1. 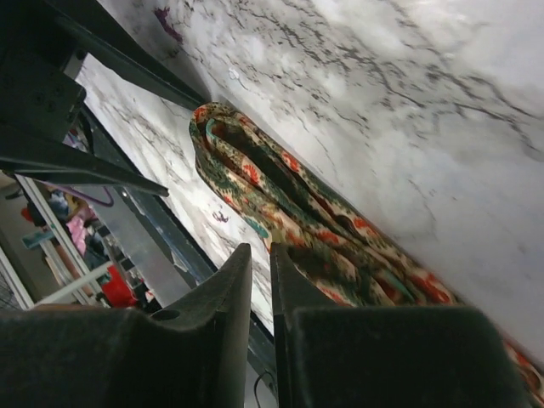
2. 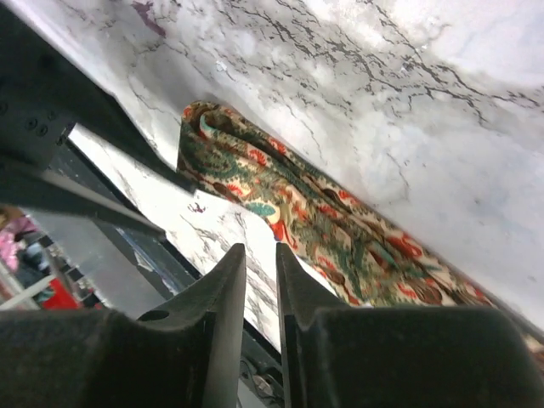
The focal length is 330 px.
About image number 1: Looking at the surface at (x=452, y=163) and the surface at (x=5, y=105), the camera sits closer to the surface at (x=452, y=163).
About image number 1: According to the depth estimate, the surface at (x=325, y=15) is 4.1 inches from the camera.
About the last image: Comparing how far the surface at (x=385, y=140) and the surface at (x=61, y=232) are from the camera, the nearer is the surface at (x=385, y=140).
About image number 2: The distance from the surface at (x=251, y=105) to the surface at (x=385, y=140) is 2.8 inches.
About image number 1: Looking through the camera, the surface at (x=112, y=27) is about 5.9 inches away.
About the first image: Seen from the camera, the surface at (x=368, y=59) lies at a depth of 4.0 inches.
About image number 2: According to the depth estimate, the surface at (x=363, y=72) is 4.9 inches from the camera.
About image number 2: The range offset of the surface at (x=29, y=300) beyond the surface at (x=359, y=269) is 66.2 inches.
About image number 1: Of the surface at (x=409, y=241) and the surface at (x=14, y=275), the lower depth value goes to the surface at (x=409, y=241).
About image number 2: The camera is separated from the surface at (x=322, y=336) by 1.3 inches.
